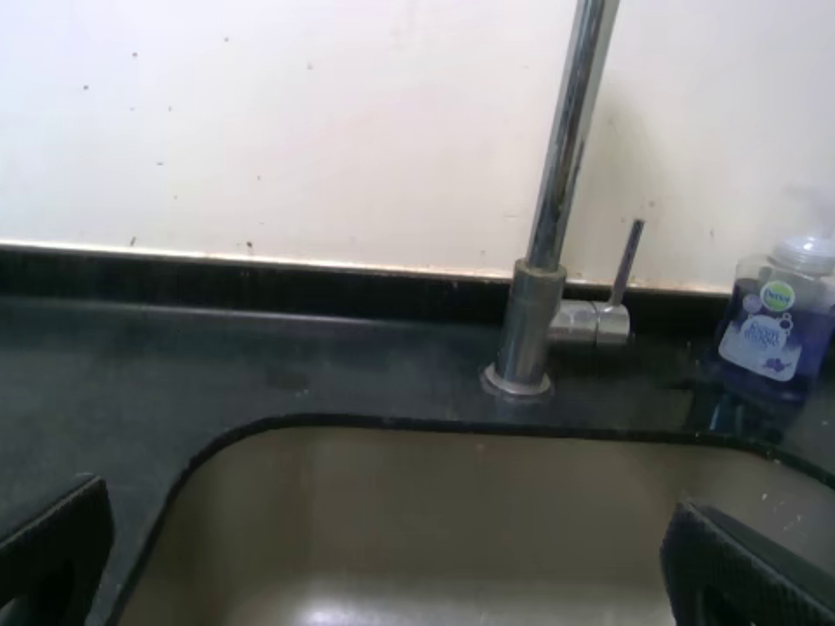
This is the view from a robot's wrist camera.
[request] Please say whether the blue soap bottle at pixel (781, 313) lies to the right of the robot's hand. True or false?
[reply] True.
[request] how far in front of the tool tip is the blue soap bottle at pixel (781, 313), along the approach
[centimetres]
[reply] 31.1 centimetres.
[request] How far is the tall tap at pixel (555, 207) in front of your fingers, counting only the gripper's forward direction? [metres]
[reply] 0.288 metres.
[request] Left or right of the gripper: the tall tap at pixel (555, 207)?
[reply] Right.
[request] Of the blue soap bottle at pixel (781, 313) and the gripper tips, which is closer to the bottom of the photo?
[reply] The gripper tips.
